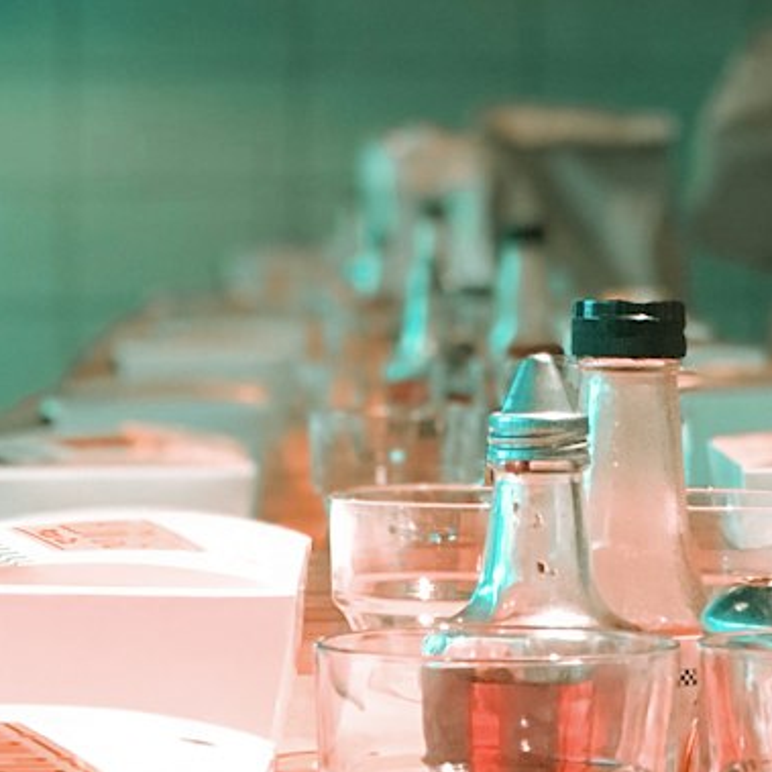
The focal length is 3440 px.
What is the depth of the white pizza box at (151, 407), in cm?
280.5
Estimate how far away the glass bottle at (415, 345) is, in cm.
255.9
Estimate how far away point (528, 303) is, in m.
3.086
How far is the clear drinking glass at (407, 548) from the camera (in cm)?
140.5
